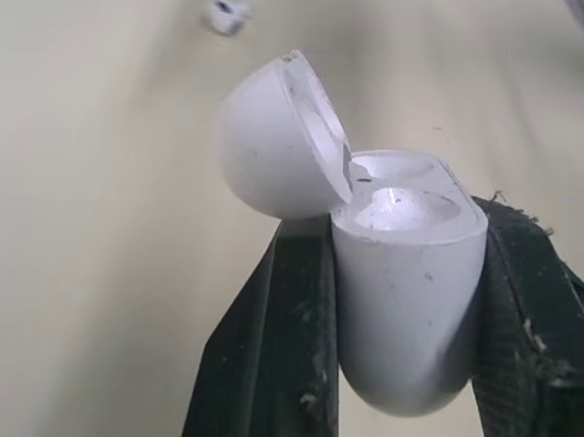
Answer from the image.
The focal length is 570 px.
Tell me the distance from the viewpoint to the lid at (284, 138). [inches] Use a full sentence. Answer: The lid at (284, 138) appears at a camera distance of 3.0 inches.
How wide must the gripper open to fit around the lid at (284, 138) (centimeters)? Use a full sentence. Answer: The lid at (284, 138) has a width of 1.9 centimeters.
